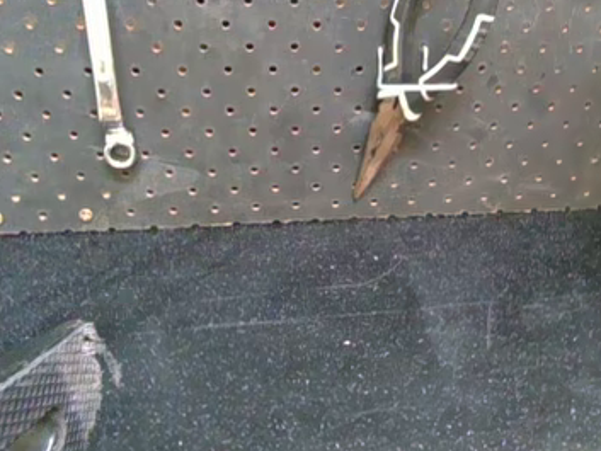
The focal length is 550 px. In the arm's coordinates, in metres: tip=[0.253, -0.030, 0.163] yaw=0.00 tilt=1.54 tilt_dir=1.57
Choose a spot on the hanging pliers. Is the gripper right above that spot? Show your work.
Hanging pliers: pixel (424, 51)
Where the gripper would land: below the picture
Gap right in the picture ≈ 0.029 m
Gap up in the picture ≈ 0.257 m
Picture right, in the arm's axes = (cos(yaw), sin(yaw)) = (cos(0.00), sin(0.00)) = (1.000, 0.000)
Picture up, in the arm's axes = (-sin(yaw), cos(yaw)) = (0.000, 1.000)
Move = gap right × picture right + gap up × picture up = 0.029 × (1.000, 0.000) + 0.257 × (0.000, 1.000) = (0.029, 0.257) m
Goal = tip + move = (0.253, -0.030) + (0.029, 0.257) = (0.282, 0.227) m
Length of the move = √(0.029² + 0.257²) = 0.259 m
Lined up (within 0.02 m)? 0.259 ≥ 0.02, so no
